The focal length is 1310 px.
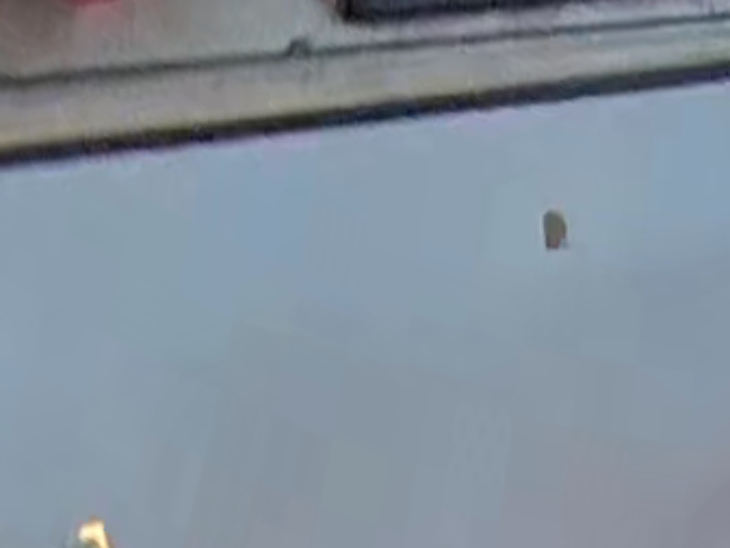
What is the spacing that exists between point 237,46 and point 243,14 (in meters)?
0.010

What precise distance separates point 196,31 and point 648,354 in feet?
3.926

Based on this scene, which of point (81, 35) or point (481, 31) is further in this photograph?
point (481, 31)

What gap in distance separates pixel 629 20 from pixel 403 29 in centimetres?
9.3

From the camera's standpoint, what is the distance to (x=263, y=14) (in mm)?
417

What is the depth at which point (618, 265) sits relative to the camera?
1.355 m

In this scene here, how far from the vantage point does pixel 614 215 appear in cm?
123.5

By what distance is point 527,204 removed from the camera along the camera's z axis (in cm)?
125.4

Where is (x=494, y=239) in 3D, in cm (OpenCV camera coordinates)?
(13.1, -3.5, 131.1)

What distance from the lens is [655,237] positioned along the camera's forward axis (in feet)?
4.145

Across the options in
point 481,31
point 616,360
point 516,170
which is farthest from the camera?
point 616,360

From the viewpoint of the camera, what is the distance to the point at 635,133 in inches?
40.95

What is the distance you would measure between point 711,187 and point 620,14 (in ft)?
2.275

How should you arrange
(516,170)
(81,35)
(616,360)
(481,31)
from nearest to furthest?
(81,35), (481,31), (516,170), (616,360)

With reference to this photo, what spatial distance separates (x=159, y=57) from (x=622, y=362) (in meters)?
1.187

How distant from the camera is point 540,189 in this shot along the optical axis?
3.976 ft

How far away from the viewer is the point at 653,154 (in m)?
1.074

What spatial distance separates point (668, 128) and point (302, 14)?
643mm

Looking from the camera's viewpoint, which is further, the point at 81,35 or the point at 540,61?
the point at 540,61

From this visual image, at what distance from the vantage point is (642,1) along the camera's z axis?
47.1cm

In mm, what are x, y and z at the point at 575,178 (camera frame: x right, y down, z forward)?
(190, -86, 1174)

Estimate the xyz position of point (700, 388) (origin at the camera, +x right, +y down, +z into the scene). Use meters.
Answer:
(0.412, 0.140, 1.576)

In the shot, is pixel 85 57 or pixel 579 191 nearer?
pixel 85 57
